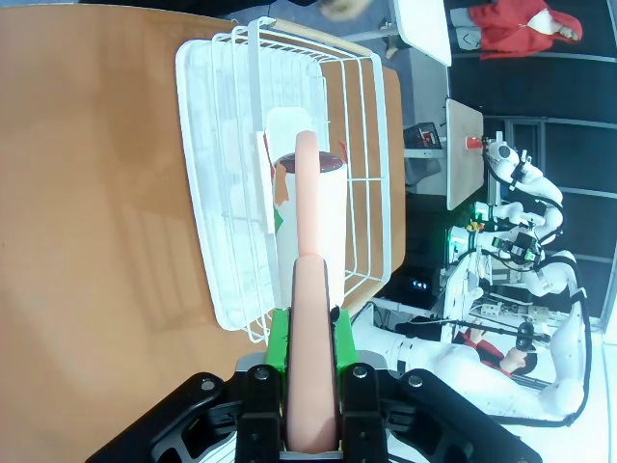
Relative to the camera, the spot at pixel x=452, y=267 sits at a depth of 2016 mm.
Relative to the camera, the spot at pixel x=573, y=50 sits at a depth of 2939 mm.
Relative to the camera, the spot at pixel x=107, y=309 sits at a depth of 358 mm.
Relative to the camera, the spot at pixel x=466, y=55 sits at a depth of 3918 mm.
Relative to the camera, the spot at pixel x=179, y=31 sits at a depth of 385 mm.
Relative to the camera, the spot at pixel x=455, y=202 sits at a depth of 1859 mm.
